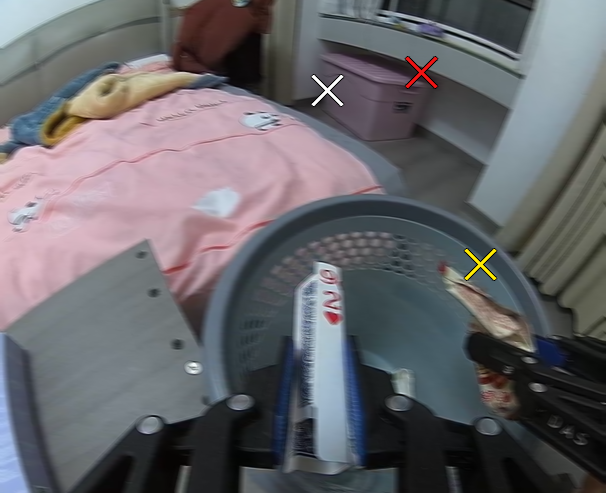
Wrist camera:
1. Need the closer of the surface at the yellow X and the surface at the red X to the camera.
The surface at the yellow X
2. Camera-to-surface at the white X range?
Roughly 72.9 in
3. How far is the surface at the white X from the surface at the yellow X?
Roughly 77.3 in
